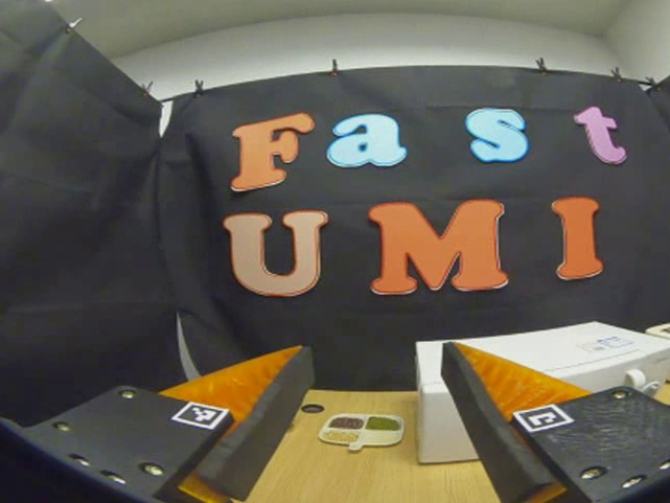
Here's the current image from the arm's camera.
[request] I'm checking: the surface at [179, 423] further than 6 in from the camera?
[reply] no
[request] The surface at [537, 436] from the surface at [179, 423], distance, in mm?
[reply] ~91 mm
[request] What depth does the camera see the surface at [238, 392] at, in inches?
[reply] The depth is 4.1 in.
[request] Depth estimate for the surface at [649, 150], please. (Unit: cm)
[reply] Somewhere near 56.3 cm.
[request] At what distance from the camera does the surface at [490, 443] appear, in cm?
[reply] Roughly 7.4 cm from the viewpoint.
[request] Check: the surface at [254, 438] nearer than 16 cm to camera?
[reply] yes
